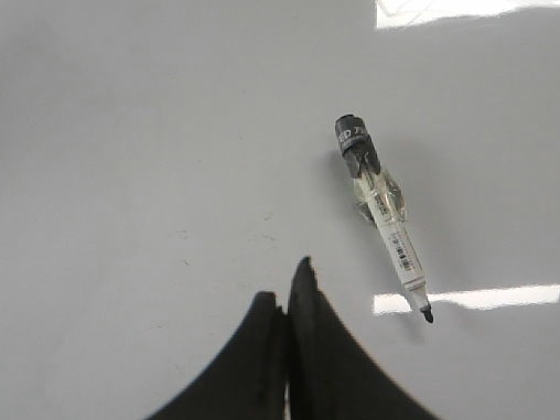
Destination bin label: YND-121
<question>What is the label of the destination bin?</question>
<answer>YND-121</answer>
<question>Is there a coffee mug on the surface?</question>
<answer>No, there is no coffee mug in view.</answer>
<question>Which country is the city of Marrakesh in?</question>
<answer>Morocco</answer>
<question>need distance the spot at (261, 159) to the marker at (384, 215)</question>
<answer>95 mm</answer>
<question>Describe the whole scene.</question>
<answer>A whiteboard marker with a dark end, a pale barrel and a black tip lies at an angle on a plain greyish-white surface. Some clear, wrinkled material is around its middle. Dark, blurry pointed shapes, likely the gripper, show at the bottom of the view.</answer>
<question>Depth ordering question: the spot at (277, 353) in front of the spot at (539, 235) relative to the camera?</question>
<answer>yep</answer>
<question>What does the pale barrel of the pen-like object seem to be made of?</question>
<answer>It seems to be made of plastic.</answer>
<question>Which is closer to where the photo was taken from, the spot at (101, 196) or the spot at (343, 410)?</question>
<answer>The spot at (343, 410), I think.</answer>
